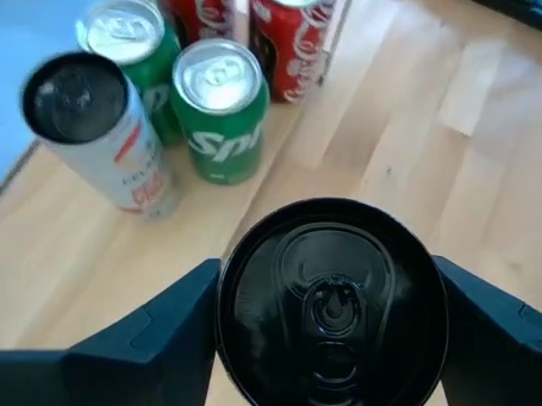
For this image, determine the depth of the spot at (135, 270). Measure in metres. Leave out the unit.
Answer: 0.325
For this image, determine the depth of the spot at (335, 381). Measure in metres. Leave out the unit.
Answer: 0.084
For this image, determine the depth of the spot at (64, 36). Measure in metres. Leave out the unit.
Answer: 1.393
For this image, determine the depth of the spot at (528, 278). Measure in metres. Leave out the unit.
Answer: 0.393
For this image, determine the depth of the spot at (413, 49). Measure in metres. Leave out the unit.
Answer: 0.469
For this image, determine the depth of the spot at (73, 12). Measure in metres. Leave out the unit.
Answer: 1.429
